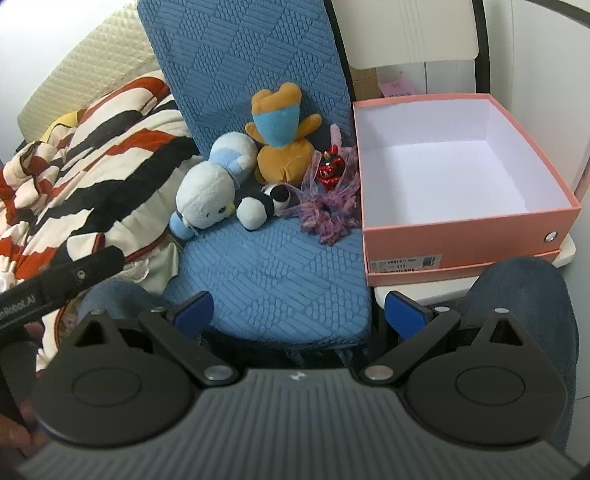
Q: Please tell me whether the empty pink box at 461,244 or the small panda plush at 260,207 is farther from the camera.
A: The more distant is the small panda plush.
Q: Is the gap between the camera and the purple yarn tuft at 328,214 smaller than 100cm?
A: yes
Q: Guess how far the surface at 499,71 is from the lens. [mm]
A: Close to 447mm.
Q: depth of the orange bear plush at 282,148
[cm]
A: The orange bear plush at 282,148 sits about 49cm away.
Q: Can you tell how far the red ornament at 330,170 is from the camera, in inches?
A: Roughly 18in.
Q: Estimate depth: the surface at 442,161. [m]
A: Estimated at 0.48m.
